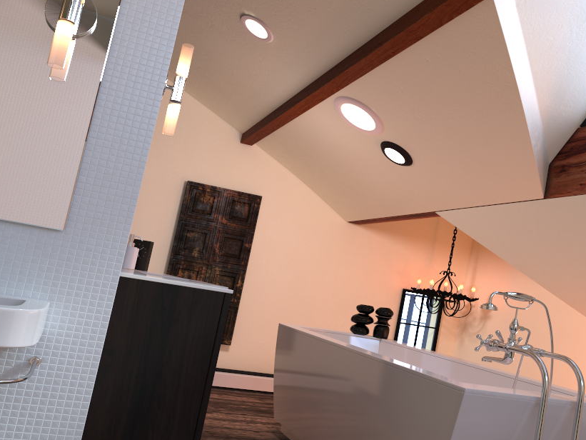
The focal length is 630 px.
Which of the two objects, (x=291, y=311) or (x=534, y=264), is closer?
(x=534, y=264)

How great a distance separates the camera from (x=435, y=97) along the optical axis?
3.16 meters

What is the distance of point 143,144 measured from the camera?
1780 mm

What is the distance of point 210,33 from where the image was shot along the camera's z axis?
13.4 feet

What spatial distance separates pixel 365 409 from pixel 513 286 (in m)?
3.13

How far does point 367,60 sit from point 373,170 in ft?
4.53

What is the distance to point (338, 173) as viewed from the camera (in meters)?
4.89

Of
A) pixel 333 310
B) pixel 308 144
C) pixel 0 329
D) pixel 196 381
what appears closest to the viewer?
pixel 0 329

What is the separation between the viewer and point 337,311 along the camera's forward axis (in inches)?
223

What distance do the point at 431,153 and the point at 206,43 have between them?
169cm

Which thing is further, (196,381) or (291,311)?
(291,311)

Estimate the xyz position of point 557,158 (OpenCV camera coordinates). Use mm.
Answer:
(1373, -320, 3248)

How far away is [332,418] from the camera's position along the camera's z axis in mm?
3028

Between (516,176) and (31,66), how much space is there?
2.44 metres

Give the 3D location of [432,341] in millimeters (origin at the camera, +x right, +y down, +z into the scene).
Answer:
(1320, 1148, 5943)

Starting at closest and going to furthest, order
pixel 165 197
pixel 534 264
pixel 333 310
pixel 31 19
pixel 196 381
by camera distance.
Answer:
pixel 31 19, pixel 196 381, pixel 534 264, pixel 165 197, pixel 333 310

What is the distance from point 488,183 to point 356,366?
53.1 inches

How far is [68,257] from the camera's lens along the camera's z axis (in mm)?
1696

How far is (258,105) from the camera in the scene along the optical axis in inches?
184

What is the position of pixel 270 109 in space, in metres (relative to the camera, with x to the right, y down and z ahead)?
(-0.16, -0.80, 4.61)

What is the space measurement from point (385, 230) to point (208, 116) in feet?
6.23

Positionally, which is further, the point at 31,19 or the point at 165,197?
the point at 165,197

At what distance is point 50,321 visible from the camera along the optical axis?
1677 millimetres
